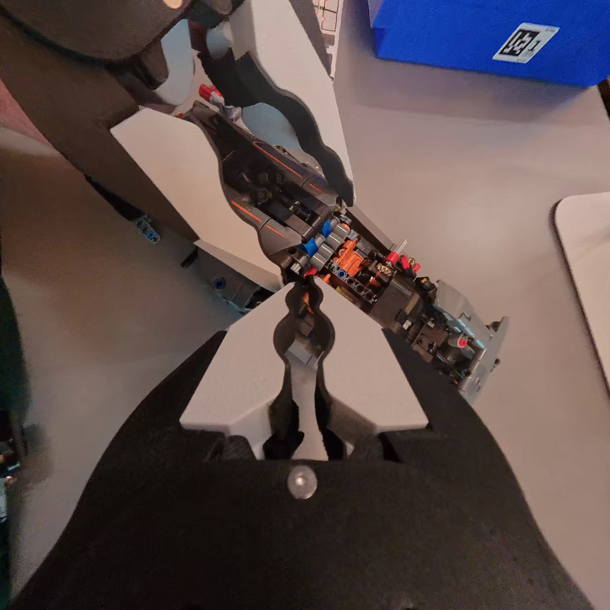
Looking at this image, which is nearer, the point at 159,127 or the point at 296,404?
the point at 159,127

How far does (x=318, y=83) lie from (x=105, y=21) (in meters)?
0.078

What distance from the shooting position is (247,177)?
14.6 centimetres

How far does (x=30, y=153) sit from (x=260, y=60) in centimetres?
20.3

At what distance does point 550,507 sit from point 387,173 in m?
0.309

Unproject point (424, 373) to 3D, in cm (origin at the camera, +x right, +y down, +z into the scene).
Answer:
(3.6, 2.1, 7.7)

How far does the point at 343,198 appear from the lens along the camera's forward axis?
6.23 inches

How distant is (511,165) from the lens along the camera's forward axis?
257 millimetres

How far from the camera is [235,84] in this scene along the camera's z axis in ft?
0.383

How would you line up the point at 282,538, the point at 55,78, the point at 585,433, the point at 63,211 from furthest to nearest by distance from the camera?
the point at 585,433, the point at 63,211, the point at 55,78, the point at 282,538

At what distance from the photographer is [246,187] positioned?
0.471ft

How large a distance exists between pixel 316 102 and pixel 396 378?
121 millimetres

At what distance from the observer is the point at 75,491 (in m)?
0.159

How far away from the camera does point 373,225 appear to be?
196 mm

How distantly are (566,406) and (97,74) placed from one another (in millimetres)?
358

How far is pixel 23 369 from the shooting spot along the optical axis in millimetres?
164

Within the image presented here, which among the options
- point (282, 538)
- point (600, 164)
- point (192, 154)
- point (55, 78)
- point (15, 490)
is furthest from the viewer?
point (600, 164)

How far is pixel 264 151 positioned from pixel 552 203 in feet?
0.966

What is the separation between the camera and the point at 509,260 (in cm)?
23.8

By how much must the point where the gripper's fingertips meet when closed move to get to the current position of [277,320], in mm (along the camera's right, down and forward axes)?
(-11, 21, -54)

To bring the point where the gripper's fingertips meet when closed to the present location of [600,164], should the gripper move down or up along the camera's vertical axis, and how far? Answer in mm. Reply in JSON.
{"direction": "up", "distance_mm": 137}

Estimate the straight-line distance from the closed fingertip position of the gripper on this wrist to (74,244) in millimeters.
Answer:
168

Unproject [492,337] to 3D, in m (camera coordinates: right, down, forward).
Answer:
(0.132, 0.023, 0.180)

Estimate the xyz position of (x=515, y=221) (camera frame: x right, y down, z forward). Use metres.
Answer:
(0.203, -0.080, 0.247)

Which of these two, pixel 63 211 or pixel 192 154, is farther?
pixel 63 211

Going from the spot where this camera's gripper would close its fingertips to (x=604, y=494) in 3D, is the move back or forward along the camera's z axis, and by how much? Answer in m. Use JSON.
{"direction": "forward", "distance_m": 0.063}
